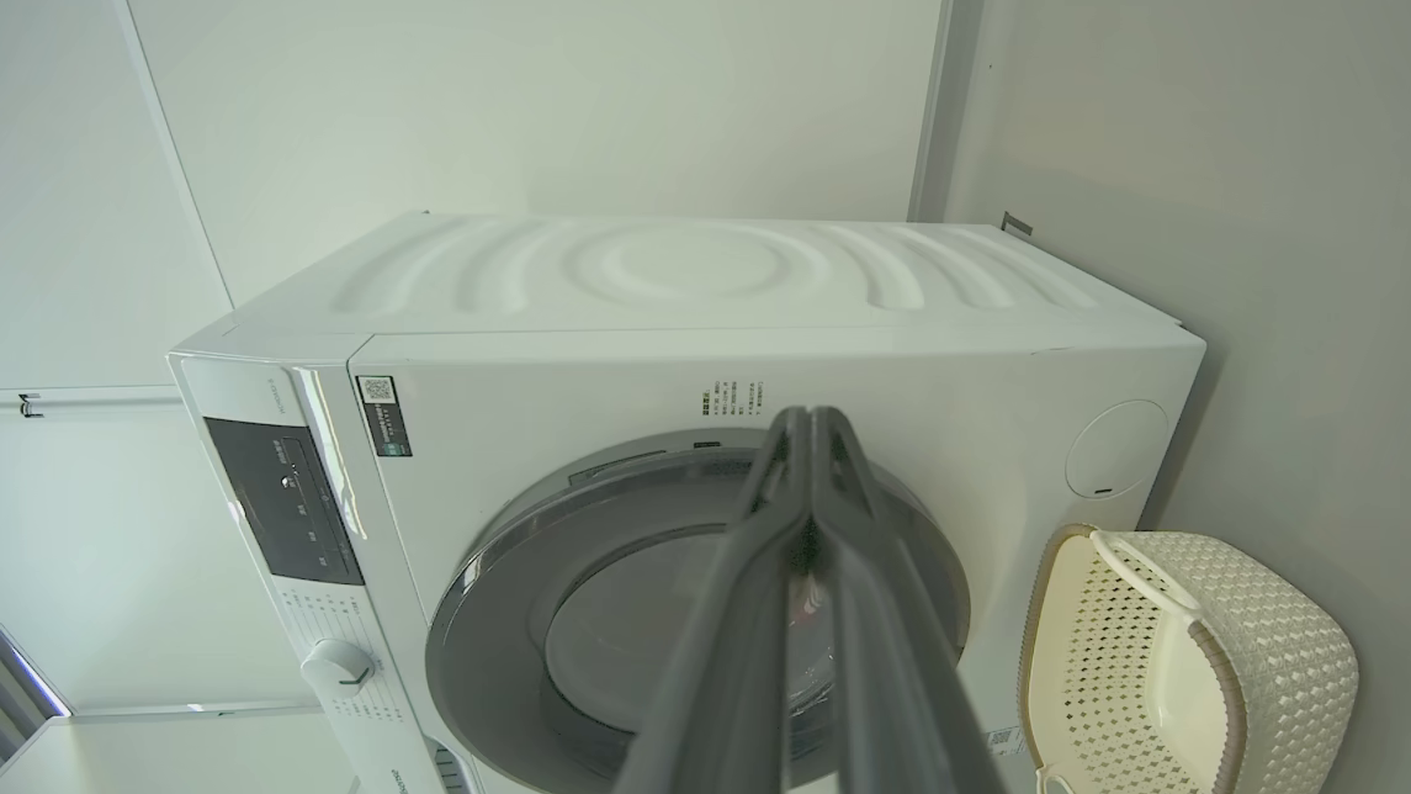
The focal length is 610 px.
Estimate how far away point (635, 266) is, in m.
0.596
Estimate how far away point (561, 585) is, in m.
0.470
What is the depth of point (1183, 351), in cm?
47.7
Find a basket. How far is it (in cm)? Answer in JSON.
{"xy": [1186, 668], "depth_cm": 56.6}
